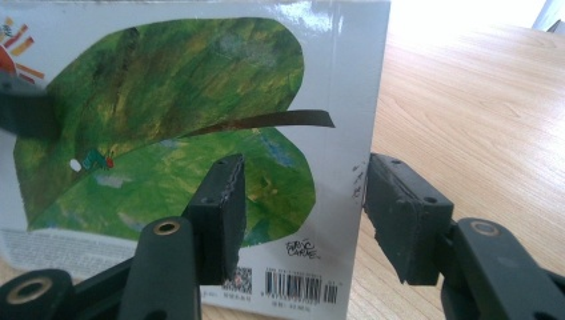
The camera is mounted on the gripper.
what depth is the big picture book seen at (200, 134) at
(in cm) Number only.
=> 10.0
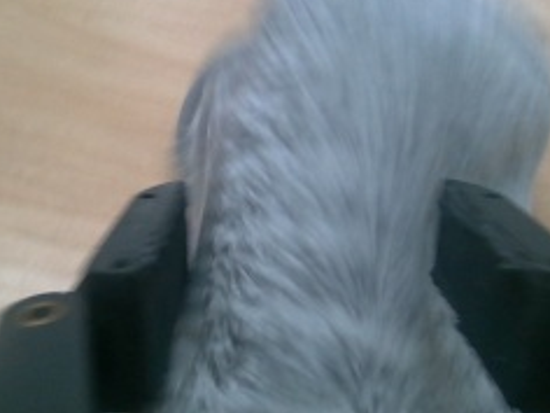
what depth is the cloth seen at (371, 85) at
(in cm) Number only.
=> 12.1
